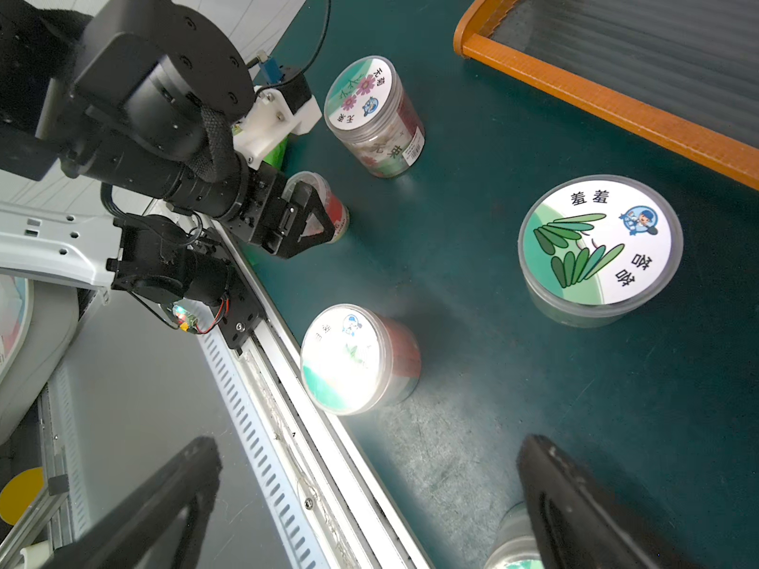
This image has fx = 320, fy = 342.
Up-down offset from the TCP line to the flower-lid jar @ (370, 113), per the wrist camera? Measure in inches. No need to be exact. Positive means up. +3
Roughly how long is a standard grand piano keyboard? About 1.2 metres
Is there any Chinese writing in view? Yes, there are Chinese characters printed on some of the lids.
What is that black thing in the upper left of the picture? A robot arm with a gripper
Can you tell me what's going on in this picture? A black robot arm reaches over a dark green surface with several round, labelled containers on it, seen from between another gripper's dark fingers.
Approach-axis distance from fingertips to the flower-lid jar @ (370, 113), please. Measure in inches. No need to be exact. 11
